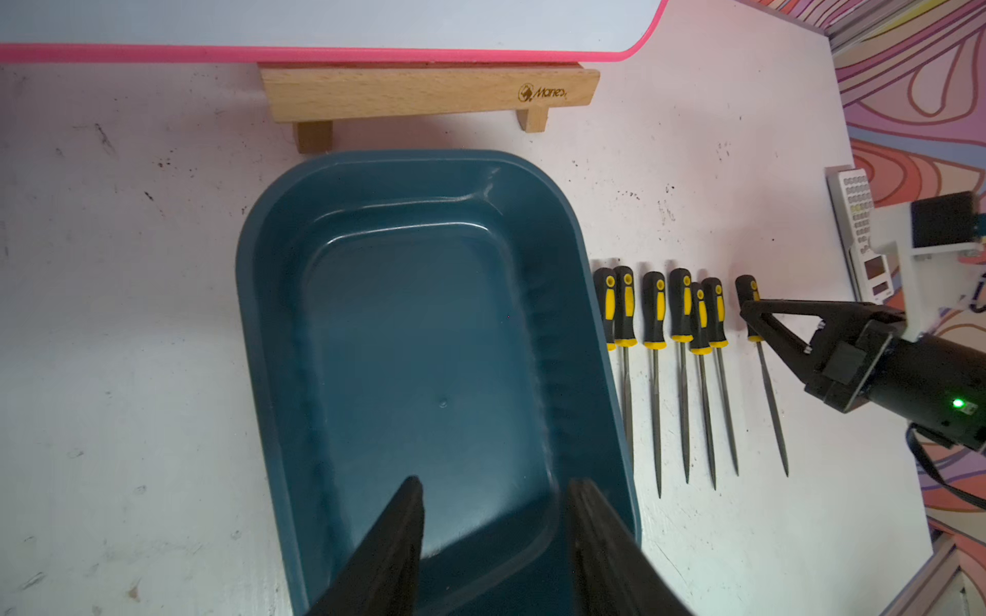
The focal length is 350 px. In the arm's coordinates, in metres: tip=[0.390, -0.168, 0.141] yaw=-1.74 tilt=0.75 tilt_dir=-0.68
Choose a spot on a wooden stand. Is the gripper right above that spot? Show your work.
Wooden stand: at (427, 93)
Spot straight below the gripper: (409, 427)
Error right in the image ≈ -0.008 m (measured parallel to the ground, though from here the point appears right of the landing spot)
Error up in the image ≈ 0.163 m
Image right, in the arm's axes = (cos(yaw), sin(yaw)) = (cos(-1.74), sin(-1.74)) = (-0.168, -0.986)
Image up, in the arm's axes = (-sin(yaw), cos(yaw)) = (0.986, -0.168)
Move = error right × image right + error up × image up = -0.008 × (-0.168, -0.986) + 0.163 × (0.986, -0.168) = (0.162, -0.019) m
New position = tip + move = (0.390, -0.168) + (0.162, -0.019) = (0.552, -0.187) m
Distance to move = √(0.162² + (-0.019)²) = 0.163 m
Lined up (within 0.02 m)? 0.163 ≥ 0.02, so no
